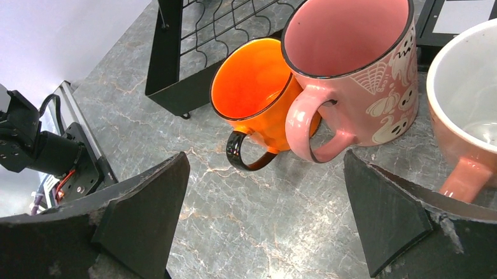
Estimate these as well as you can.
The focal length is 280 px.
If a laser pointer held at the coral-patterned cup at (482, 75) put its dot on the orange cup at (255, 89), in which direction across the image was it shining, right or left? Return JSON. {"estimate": "left"}
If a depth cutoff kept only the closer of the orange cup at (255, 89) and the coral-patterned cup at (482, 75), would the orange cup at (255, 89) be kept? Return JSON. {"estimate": "no"}
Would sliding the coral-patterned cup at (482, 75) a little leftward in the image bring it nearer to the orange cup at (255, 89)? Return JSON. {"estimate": "yes"}
